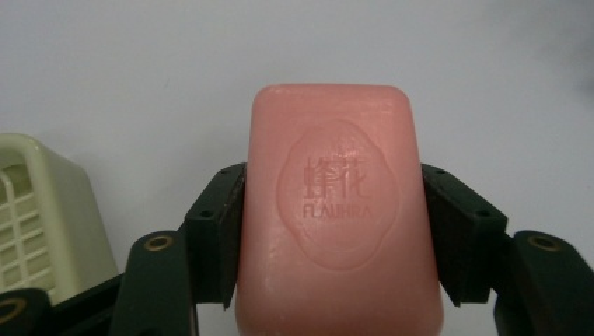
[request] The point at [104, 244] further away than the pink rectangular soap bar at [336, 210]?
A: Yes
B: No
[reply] A
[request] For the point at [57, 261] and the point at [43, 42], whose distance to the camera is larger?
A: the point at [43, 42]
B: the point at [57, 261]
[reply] A
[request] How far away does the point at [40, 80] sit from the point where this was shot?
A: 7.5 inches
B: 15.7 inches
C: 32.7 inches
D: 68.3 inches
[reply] A
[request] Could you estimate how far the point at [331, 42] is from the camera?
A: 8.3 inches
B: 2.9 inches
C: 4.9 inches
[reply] A
